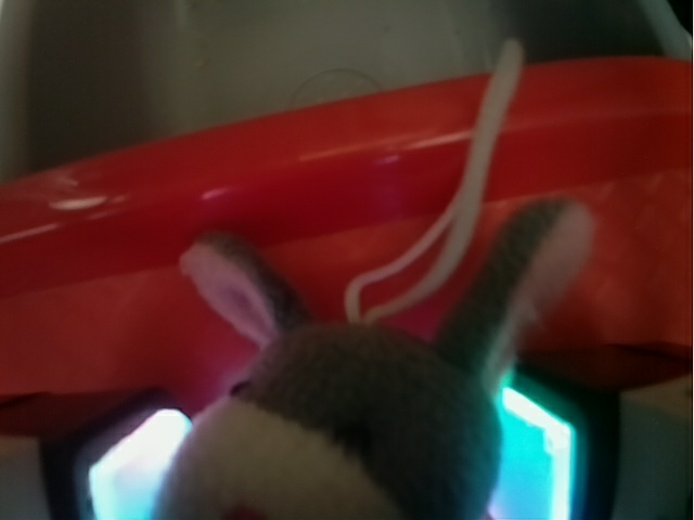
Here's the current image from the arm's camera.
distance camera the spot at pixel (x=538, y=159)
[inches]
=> 2.7 inches
